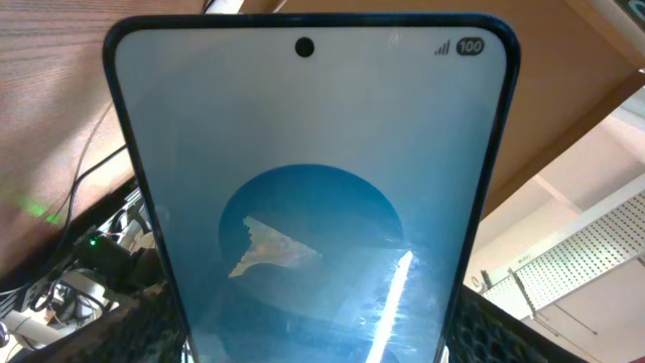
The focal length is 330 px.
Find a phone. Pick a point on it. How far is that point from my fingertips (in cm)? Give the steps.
Where the fingertips would meet: pixel (319, 297), depth: about 9.5 cm
Phone: pixel (312, 122), depth: about 6.6 cm
Forward = object depth - fingertip depth = 6.6 - 9.5 = -2.9 cm
Right of the fingertips: about -0.1 cm
Down from the fingertips: about -4.6 cm
Straight-line distance = sqrt(forward^2 + right^2 + down^2) = sqrt((-2.9)^2 + (-0.1)^2 + (-4.6)^2) = 5.4 cm
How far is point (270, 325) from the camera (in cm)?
9.1
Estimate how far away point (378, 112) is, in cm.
6.5
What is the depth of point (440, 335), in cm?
9.0
